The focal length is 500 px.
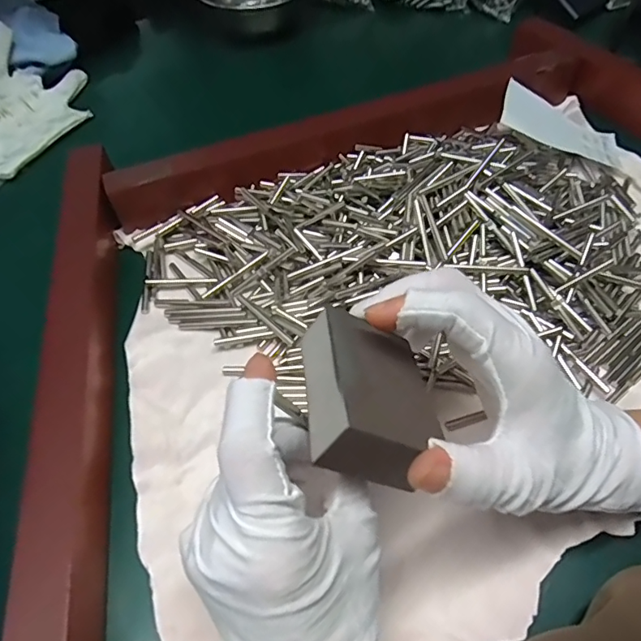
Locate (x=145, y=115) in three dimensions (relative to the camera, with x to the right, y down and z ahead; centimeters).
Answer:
(-20.8, -24.4, 59.7)

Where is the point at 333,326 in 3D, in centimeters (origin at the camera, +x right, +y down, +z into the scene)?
(0.5, 0.3, 21.1)

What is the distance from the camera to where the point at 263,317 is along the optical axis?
1.043ft

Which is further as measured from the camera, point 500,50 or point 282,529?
point 500,50

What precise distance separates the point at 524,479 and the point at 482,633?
8.9 centimetres

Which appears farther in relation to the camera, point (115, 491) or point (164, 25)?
point (164, 25)

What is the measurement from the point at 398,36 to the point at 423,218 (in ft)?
1.19

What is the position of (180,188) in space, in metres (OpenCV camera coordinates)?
(-0.103, -0.097, 0.369)

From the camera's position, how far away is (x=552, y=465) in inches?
7.85

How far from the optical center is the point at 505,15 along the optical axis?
21.35 inches

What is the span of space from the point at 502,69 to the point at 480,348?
1.057 ft

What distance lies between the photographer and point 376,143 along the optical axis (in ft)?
1.31

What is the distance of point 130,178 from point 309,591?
0.985ft

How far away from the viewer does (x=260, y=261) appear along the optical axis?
0.35m

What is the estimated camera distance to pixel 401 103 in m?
0.41

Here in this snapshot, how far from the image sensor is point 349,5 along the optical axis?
0.56 metres

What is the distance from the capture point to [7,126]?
1.478 feet

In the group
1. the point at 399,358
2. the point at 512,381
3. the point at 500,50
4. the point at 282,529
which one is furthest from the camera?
the point at 500,50

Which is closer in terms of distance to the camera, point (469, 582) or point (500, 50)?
point (469, 582)

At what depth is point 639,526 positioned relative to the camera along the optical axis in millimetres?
247

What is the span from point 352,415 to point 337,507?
0.145 ft

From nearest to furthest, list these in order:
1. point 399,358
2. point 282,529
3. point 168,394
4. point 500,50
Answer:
point 282,529
point 399,358
point 168,394
point 500,50

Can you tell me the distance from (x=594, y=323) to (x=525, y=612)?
17.1 centimetres
